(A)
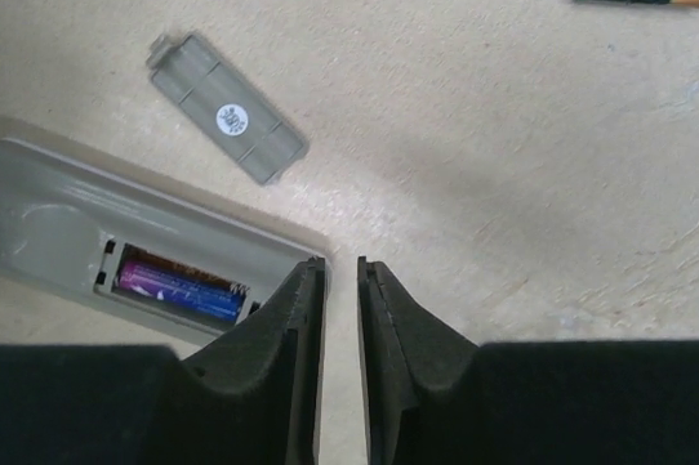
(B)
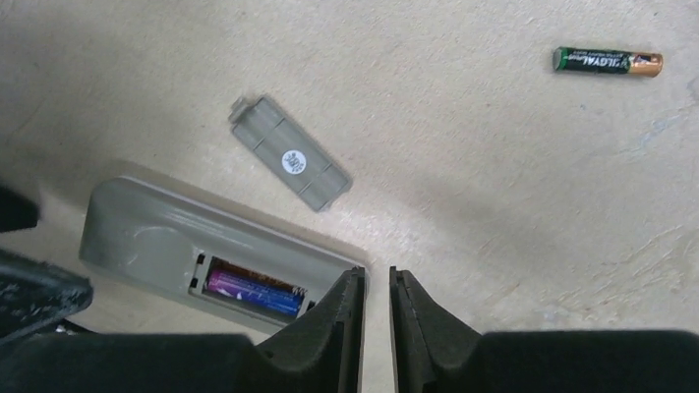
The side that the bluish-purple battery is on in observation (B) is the left.
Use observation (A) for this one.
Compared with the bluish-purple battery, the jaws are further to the right in the image.
